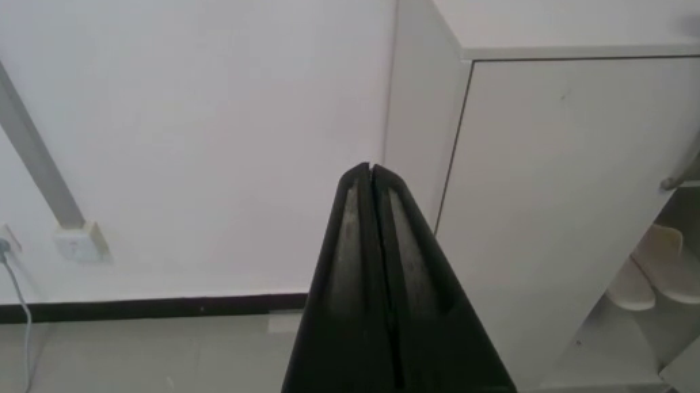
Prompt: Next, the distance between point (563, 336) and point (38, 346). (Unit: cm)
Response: 117.6 centimetres.

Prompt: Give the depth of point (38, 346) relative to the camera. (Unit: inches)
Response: 41.7 inches.

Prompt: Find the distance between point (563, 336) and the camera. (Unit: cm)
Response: 75.5 centimetres.

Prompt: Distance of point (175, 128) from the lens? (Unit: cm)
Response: 76.6 centimetres.

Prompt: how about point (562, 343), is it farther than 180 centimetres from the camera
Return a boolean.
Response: False

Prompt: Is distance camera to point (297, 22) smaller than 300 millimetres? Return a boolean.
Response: False

